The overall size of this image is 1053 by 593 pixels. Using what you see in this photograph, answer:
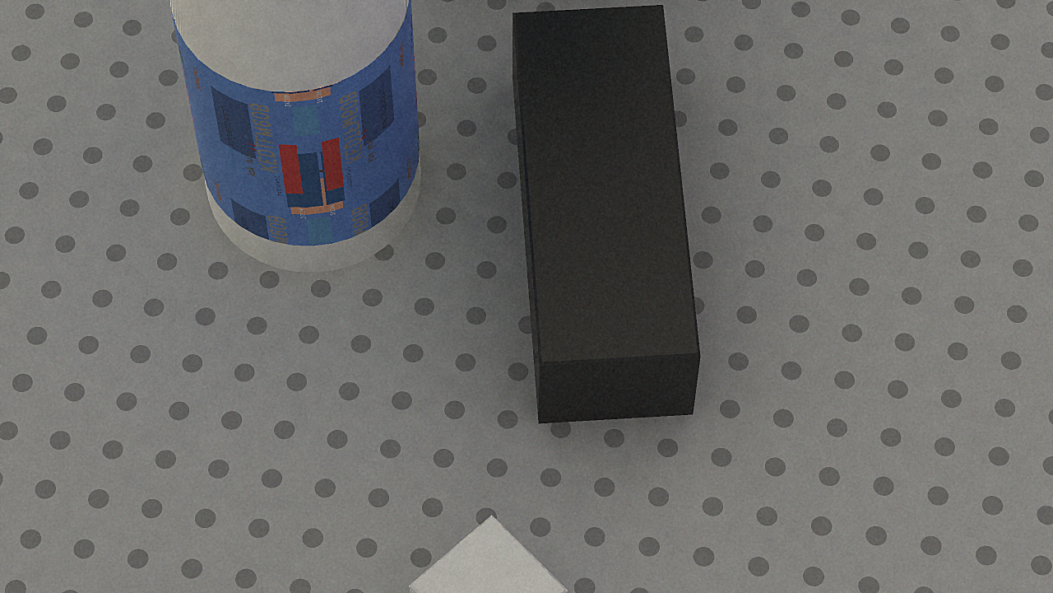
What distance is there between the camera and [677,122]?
0.78 m

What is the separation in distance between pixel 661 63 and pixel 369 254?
0.09m

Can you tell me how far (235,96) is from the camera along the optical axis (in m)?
0.69

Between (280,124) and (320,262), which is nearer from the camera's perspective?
(280,124)

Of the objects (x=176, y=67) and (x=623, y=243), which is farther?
(x=176, y=67)

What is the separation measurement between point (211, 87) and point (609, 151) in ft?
0.36

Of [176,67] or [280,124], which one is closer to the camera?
[280,124]

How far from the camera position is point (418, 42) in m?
0.80

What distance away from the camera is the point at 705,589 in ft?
2.36

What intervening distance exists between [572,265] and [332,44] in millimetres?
95

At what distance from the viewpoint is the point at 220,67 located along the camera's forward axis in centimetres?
67.9

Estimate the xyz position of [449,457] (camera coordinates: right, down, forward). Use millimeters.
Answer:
(-20, 42, 736)

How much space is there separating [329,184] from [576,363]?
0.258 feet

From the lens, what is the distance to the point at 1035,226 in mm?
769

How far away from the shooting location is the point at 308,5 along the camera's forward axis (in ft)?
2.17

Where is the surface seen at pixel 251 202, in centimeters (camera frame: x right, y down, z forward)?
(-7.2, -2.5, 73.4)

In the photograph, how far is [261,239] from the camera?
751 mm
